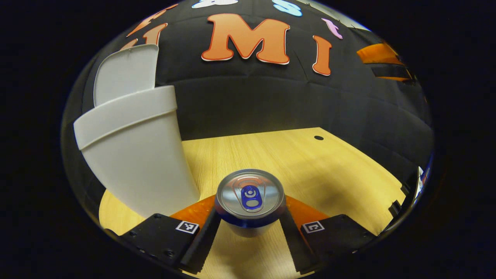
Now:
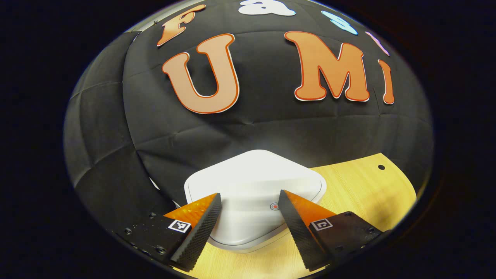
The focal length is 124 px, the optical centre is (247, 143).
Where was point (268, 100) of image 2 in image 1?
[179, 64]
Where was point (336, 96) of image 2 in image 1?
[245, 56]
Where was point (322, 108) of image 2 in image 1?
[232, 68]
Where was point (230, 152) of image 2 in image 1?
hidden
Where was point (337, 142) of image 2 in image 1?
[254, 104]
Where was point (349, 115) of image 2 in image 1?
[264, 76]
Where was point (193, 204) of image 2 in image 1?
on the gripper
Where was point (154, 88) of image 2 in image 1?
out of view
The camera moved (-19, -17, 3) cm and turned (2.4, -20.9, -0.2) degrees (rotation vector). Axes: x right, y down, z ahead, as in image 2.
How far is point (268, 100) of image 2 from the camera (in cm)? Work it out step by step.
Same point in image 1: (179, 64)
Lens distortion: too large to triangulate
Estimated depth ≈ 38.4 cm
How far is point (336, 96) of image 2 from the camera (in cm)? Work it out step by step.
Same point in image 1: (245, 56)
Lens distortion: too large to triangulate
Estimated depth ≈ 33.5 cm
